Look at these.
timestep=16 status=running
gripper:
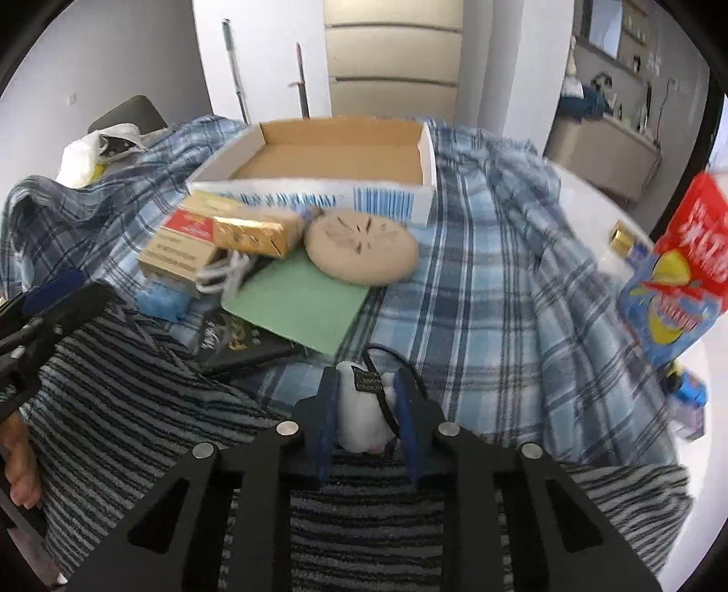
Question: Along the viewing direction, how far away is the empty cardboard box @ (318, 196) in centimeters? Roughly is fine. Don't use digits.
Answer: twenty-two centimetres

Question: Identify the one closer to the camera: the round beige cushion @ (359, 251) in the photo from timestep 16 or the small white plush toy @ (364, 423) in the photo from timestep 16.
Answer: the small white plush toy

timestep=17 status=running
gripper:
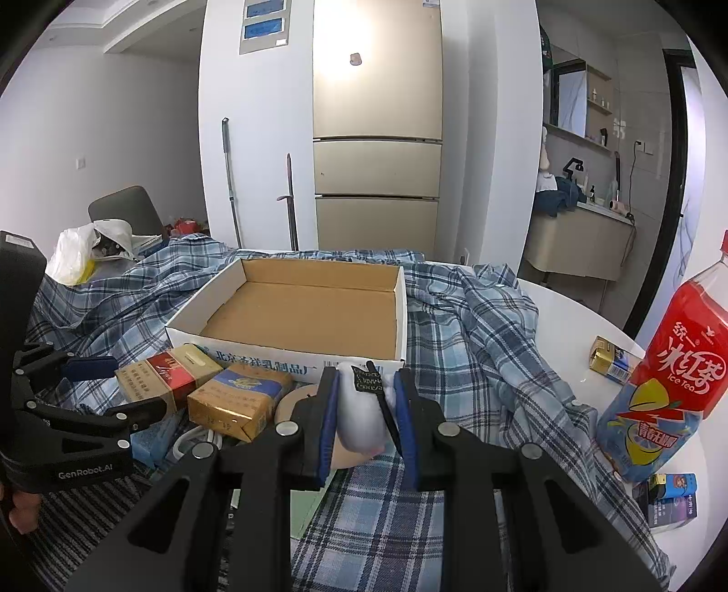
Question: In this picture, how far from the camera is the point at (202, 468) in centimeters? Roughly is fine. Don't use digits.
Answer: five centimetres

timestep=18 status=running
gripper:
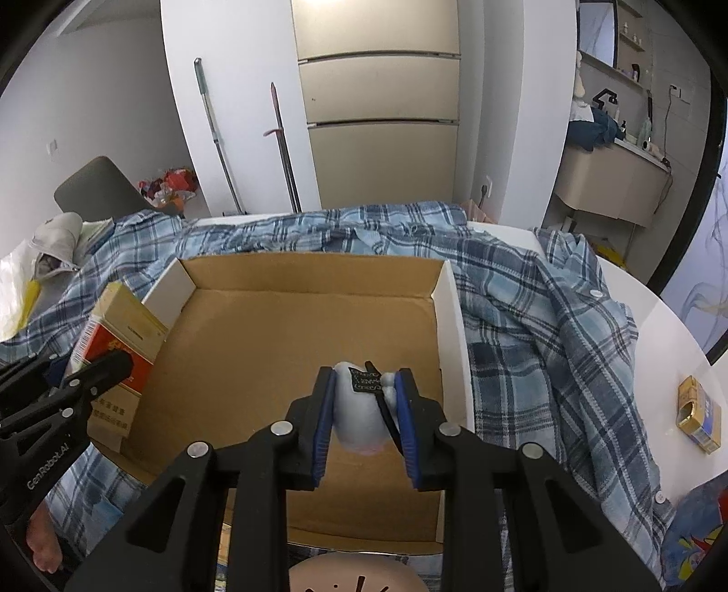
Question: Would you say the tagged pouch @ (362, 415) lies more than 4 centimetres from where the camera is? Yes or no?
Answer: yes

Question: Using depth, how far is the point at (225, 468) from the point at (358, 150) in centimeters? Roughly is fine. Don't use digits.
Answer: one hundred centimetres

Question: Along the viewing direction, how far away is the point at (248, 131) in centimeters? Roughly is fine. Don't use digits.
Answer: one hundred twenty-four centimetres

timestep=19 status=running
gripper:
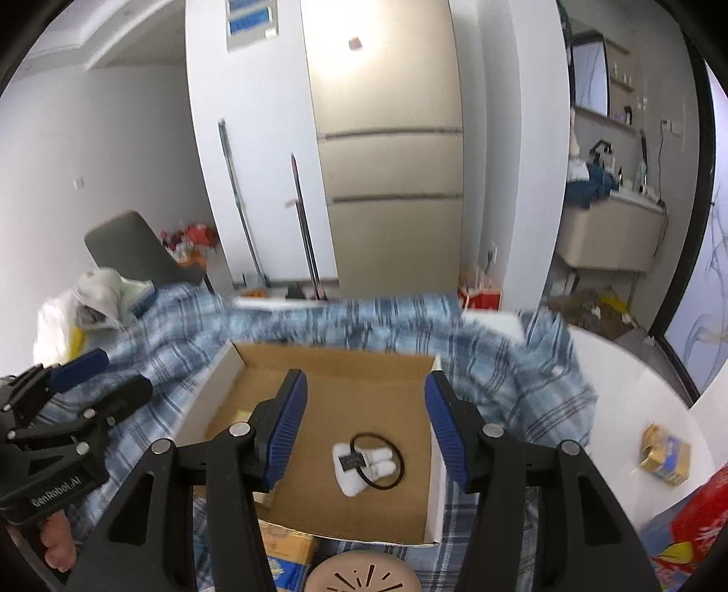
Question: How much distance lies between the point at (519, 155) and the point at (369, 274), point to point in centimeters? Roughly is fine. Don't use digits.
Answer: eighty-two centimetres

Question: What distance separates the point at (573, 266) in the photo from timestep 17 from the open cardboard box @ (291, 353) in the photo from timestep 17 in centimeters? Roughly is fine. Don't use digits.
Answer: one hundred sixty centimetres

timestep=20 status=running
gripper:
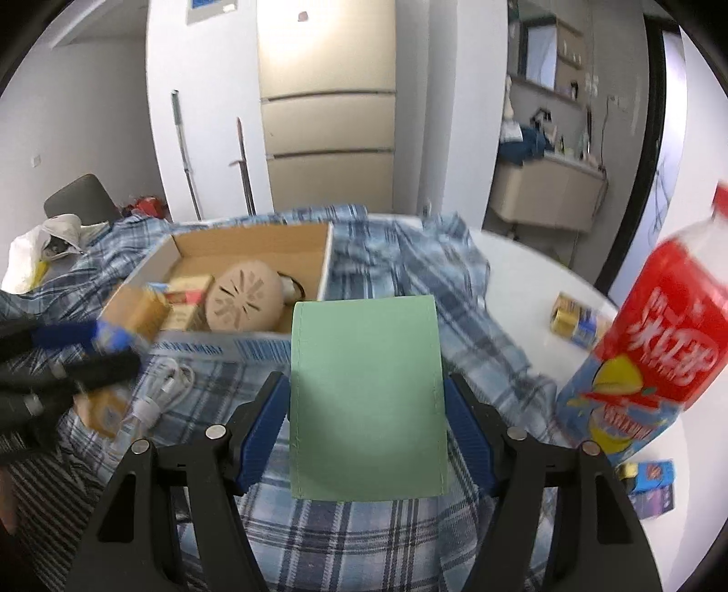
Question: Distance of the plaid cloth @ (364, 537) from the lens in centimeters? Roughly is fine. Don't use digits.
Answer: twelve centimetres

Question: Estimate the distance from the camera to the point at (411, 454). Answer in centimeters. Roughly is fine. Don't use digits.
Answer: ten centimetres

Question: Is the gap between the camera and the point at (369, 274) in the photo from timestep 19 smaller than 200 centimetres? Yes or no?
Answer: yes

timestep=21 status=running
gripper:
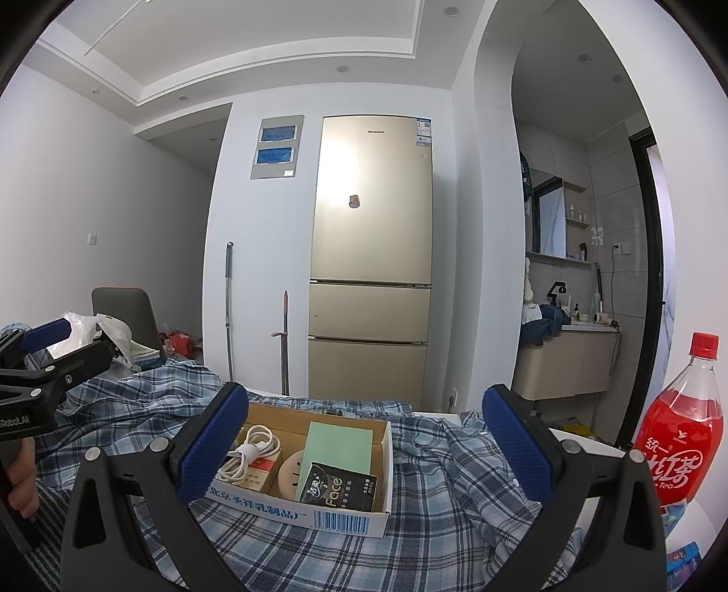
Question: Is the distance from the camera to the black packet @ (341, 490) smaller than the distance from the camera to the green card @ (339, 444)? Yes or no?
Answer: yes

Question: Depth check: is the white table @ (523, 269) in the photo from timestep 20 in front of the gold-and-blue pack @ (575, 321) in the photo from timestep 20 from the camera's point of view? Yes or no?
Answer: no

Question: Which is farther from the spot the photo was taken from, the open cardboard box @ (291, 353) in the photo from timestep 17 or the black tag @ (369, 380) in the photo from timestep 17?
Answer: the open cardboard box

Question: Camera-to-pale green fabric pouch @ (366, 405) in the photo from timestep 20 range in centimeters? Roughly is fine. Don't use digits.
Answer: eleven centimetres

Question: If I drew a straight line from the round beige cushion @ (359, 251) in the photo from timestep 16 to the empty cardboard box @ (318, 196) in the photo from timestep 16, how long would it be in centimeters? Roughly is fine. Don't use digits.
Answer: eight centimetres

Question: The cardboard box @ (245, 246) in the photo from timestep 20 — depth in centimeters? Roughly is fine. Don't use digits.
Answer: thirty-four centimetres

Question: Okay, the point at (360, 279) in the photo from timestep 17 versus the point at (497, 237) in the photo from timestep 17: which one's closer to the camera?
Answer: the point at (360, 279) in the photo from timestep 17

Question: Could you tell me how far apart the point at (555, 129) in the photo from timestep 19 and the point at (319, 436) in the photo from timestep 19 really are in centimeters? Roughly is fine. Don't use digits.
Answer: one hundred twenty-five centimetres

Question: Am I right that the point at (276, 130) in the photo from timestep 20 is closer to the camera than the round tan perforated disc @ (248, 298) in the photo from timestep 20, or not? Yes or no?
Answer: no

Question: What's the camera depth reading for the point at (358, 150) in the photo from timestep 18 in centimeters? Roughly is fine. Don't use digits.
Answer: eighty-eight centimetres

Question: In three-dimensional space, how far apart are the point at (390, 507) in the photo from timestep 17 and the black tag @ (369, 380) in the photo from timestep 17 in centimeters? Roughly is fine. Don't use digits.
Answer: eleven centimetres

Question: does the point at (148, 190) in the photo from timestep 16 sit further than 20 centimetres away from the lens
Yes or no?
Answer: yes

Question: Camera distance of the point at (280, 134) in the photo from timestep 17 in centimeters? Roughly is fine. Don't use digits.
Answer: one hundred thirty-nine centimetres

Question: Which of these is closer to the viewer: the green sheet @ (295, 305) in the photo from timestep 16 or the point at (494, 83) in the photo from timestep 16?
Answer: the green sheet @ (295, 305) in the photo from timestep 16

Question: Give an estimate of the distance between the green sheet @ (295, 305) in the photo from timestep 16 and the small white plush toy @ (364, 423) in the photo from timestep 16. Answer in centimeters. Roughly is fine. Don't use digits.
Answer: eight centimetres

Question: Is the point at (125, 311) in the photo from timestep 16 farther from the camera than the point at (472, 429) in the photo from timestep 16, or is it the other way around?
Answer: the point at (125, 311) in the photo from timestep 16

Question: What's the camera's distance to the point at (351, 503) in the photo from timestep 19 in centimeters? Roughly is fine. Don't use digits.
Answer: nineteen centimetres

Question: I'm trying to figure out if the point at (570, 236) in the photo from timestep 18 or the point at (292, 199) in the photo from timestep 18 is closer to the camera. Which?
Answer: the point at (570, 236) in the photo from timestep 18

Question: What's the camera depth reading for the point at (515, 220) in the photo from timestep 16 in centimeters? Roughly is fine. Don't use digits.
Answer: twenty-two centimetres

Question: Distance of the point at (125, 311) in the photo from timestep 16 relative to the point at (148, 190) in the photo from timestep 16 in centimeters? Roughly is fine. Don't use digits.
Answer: twenty-five centimetres

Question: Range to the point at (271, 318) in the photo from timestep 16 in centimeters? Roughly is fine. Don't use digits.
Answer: fifteen centimetres

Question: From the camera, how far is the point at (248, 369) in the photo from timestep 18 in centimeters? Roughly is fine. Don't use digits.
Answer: eighteen centimetres

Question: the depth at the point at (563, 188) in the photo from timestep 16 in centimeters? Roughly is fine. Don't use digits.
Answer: thirty-one centimetres

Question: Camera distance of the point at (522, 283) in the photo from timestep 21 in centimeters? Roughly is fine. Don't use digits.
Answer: one hundred twenty-one centimetres

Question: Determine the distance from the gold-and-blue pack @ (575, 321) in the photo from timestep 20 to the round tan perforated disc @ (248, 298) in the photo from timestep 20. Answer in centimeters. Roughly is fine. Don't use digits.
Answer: thirty-three centimetres

